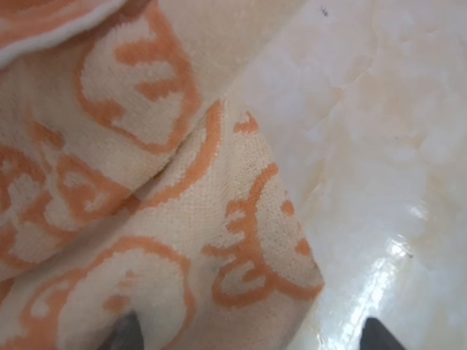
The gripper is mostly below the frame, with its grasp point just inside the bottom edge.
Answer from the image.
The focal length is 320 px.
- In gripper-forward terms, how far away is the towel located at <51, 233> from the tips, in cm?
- 2.0 cm
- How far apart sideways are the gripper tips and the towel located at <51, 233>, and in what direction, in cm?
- 6.2 cm to the left
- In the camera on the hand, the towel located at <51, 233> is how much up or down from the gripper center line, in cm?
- 2.1 cm up
